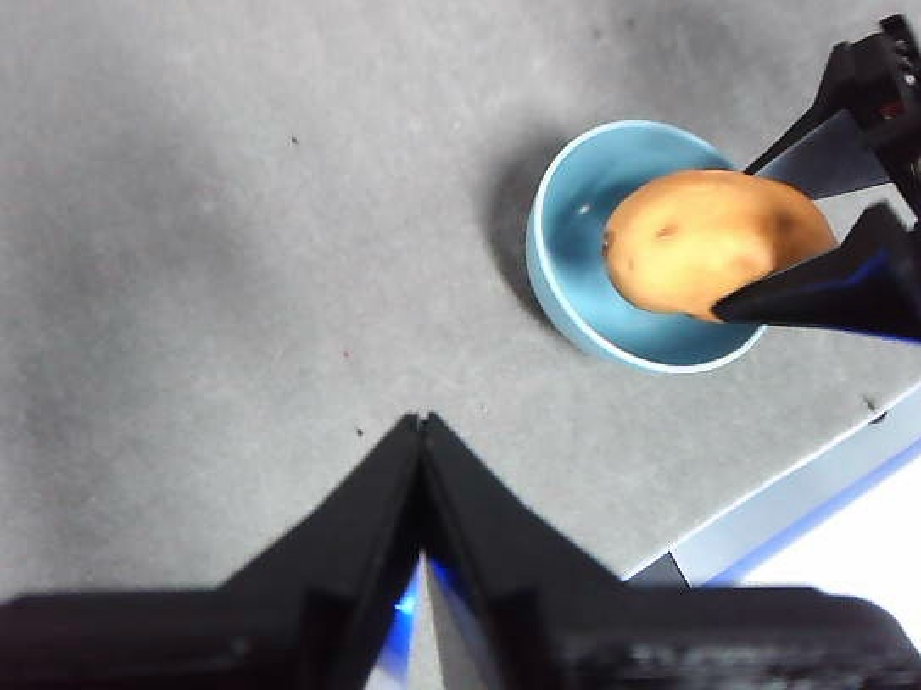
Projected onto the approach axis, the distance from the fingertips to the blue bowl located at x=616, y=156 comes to 26.5 centimetres.
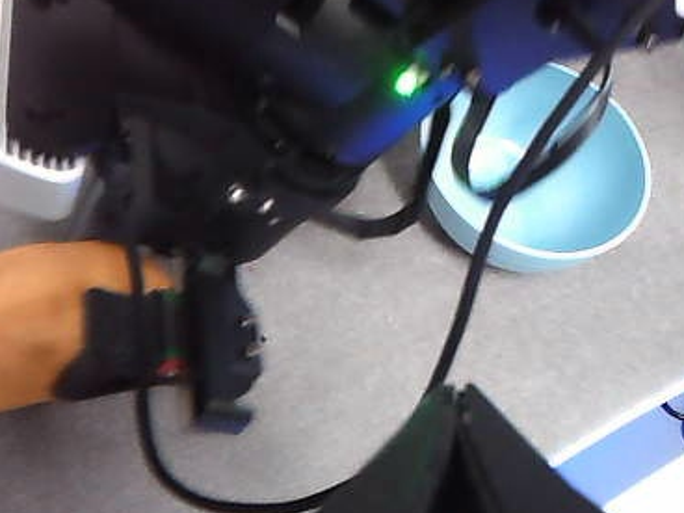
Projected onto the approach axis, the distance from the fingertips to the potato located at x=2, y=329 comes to 17.2 centimetres.
